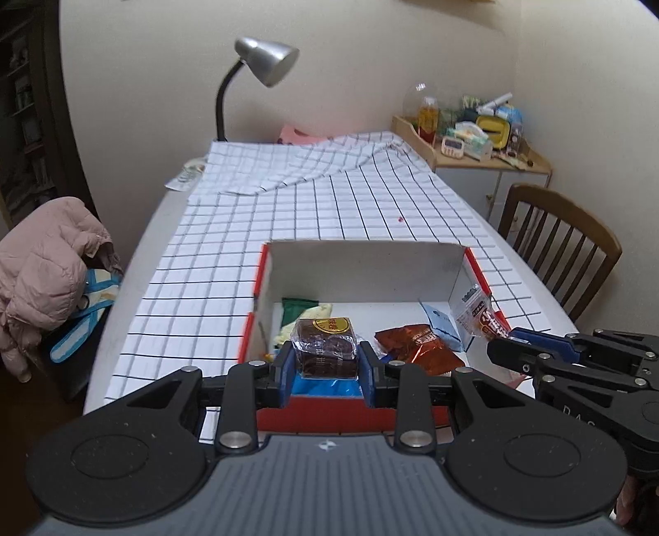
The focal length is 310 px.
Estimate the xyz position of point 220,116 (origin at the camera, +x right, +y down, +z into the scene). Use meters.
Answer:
(-0.328, -0.487, 0.822)

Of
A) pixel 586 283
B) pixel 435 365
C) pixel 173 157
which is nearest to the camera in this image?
pixel 435 365

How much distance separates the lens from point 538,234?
0.885 m

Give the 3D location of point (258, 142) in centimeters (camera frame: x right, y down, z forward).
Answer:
(-25.6, -49.6, 106.1)

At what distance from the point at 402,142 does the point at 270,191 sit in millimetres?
478

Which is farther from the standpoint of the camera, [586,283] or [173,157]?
[173,157]

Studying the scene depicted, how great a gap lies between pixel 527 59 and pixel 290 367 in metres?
1.522

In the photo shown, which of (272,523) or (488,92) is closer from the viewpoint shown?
(272,523)

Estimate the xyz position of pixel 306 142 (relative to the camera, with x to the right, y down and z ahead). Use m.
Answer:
(-0.070, -0.464, 1.018)

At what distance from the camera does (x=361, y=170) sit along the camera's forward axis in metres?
0.869

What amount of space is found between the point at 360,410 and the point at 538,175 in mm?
1198

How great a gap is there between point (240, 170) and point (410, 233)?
0.532 meters

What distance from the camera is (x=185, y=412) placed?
72 mm

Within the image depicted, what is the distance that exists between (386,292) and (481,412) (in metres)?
0.392

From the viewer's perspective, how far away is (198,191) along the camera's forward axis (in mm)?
742

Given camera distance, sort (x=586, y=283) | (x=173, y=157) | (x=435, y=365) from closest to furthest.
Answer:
1. (x=435, y=365)
2. (x=586, y=283)
3. (x=173, y=157)

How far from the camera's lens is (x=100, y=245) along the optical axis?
876 mm

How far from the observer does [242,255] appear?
1.818 ft

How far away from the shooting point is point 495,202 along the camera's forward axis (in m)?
1.010

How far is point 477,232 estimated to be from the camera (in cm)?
63.1

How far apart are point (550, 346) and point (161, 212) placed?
0.797m

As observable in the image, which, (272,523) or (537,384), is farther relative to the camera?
(537,384)

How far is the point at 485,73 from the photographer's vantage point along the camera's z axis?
980mm
